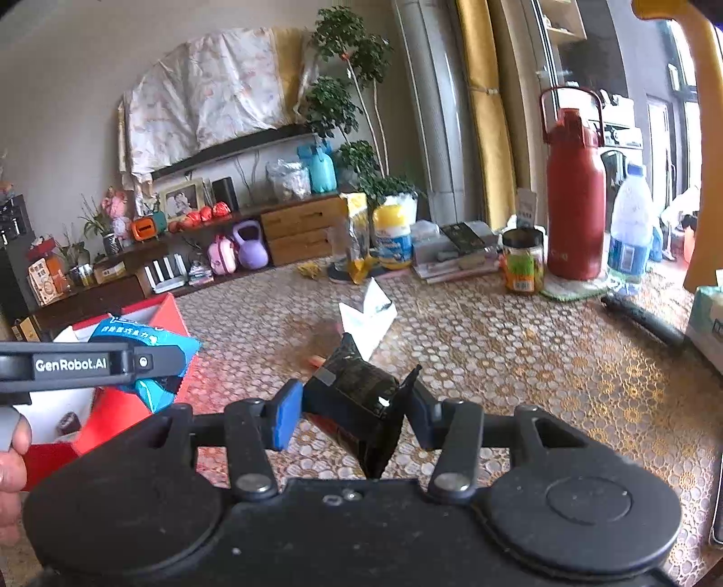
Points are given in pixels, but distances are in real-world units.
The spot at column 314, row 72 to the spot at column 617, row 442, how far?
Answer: About 189 cm
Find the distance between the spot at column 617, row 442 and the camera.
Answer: About 20 cm
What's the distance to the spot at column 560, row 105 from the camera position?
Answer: About 106 cm
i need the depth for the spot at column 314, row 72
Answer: About 145 cm
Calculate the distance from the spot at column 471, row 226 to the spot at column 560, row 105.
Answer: About 109 cm
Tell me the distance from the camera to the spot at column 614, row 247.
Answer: About 36 cm
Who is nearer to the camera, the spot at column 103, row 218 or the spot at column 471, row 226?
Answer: The spot at column 471, row 226
